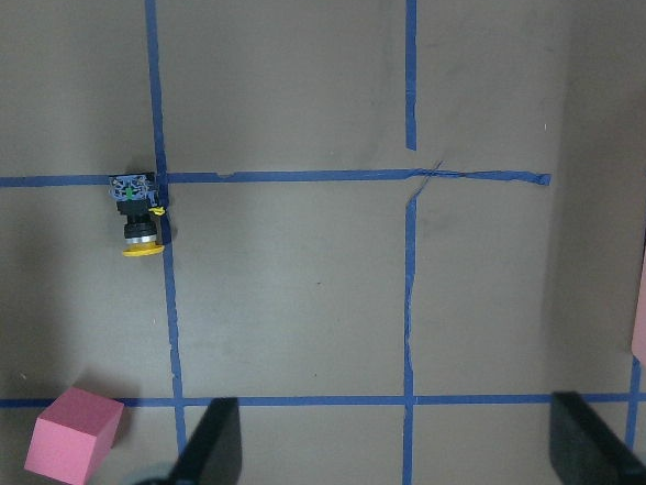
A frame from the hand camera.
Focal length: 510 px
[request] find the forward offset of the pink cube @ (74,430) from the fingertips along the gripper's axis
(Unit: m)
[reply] 0.295 m
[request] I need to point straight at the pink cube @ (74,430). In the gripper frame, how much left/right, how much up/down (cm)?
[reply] Left 27.6 cm, down 16.8 cm
